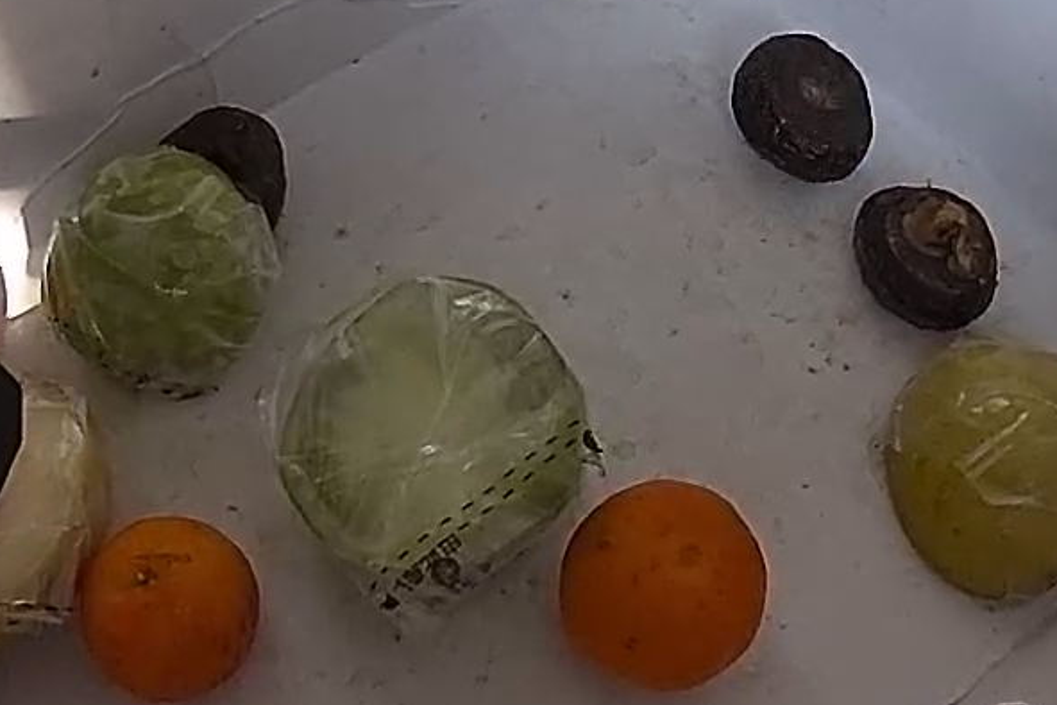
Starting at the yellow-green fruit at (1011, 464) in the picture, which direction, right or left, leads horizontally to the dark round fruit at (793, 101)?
left
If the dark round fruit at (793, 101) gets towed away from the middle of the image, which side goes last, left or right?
left
